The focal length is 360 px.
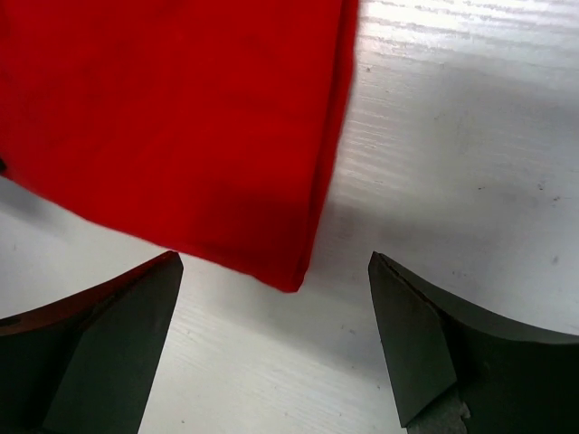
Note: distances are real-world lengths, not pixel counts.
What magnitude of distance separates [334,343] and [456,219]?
0.088m

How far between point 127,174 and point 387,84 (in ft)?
0.464

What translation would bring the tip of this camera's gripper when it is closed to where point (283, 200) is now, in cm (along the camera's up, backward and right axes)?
(2.6, -0.7, 0.4)

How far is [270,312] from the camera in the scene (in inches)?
7.50

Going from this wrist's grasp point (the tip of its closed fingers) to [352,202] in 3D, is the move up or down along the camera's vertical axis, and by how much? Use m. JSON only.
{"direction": "up", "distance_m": 0.025}

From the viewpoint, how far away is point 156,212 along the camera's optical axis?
193 millimetres

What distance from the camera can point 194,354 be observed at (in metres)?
0.230

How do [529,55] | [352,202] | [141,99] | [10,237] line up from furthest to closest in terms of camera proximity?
1. [10,237]
2. [141,99]
3. [352,202]
4. [529,55]

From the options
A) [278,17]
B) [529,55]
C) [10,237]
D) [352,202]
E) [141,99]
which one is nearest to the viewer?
[529,55]

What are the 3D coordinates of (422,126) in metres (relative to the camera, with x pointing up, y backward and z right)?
(0.035, -0.128, 0.048)

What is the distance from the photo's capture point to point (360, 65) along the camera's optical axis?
0.129 m

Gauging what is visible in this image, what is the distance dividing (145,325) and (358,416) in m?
0.138

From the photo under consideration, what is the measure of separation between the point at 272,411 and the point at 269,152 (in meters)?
0.165

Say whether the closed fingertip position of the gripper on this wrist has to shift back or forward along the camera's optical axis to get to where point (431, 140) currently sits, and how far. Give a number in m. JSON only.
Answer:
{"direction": "back", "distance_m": 0.021}

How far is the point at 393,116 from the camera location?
131 mm

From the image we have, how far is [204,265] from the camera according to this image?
0.197 meters

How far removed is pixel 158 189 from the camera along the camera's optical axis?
186 mm

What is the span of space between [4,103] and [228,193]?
6.23 inches

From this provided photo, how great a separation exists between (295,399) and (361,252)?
0.358 feet

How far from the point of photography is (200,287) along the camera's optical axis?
0.204 m

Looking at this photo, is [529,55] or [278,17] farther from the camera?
[278,17]

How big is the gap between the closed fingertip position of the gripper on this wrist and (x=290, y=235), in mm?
19

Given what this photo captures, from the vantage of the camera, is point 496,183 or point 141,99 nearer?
point 496,183

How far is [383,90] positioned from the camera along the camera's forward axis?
12.9 cm

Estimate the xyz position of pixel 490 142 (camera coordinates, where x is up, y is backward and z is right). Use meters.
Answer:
(0.028, -0.122, 0.070)

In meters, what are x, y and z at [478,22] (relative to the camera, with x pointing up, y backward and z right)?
(0.063, -0.111, 0.060)

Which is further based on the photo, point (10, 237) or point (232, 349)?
point (10, 237)
